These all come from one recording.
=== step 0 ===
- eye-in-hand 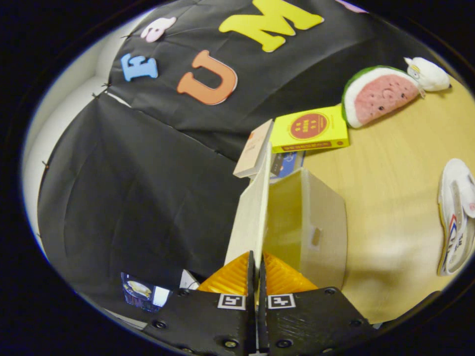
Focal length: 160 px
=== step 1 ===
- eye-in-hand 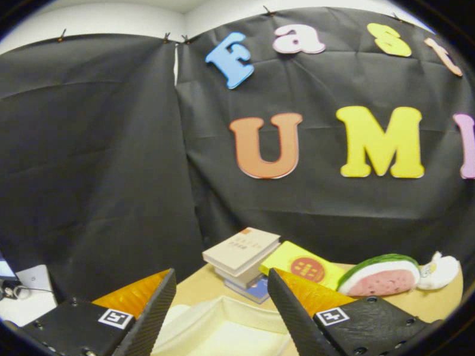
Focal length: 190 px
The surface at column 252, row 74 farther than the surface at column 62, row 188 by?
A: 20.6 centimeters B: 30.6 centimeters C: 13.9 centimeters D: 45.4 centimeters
A
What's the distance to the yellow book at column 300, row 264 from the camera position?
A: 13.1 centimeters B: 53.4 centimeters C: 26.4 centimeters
B
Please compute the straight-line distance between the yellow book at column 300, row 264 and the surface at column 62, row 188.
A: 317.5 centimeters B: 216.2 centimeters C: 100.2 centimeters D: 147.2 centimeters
C
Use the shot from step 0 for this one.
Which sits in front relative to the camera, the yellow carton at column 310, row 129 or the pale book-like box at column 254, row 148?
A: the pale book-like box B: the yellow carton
B
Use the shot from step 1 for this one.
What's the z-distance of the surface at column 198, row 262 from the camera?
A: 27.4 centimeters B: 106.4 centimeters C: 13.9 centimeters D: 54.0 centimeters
B
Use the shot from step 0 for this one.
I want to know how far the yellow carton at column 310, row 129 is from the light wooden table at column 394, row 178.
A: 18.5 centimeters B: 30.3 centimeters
B
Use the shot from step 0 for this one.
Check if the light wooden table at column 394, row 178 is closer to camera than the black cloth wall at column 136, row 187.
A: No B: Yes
B
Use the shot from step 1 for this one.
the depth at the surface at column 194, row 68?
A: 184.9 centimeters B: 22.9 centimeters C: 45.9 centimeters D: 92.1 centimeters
D
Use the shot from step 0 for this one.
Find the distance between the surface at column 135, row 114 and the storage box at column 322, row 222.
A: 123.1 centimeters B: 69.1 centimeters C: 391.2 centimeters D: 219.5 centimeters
A
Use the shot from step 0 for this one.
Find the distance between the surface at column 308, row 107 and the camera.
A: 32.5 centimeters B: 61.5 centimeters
B
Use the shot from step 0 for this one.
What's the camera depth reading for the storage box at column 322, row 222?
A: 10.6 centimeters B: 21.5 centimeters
B
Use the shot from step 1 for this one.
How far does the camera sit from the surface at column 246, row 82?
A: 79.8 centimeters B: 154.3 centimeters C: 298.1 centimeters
A
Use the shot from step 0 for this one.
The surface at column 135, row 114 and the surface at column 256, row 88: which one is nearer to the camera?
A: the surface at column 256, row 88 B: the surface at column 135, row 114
A
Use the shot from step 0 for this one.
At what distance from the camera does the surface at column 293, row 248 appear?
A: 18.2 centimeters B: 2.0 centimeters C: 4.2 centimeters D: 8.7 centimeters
A
